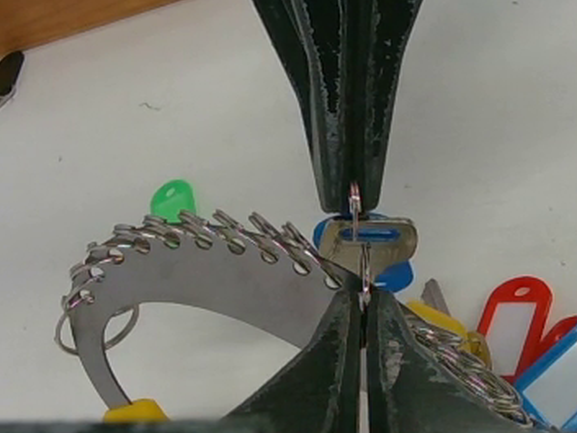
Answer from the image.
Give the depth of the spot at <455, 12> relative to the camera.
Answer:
298 mm
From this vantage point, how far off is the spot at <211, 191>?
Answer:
304 mm
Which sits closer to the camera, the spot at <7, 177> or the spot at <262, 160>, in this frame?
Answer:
The spot at <262, 160>
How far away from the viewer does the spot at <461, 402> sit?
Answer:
82 mm
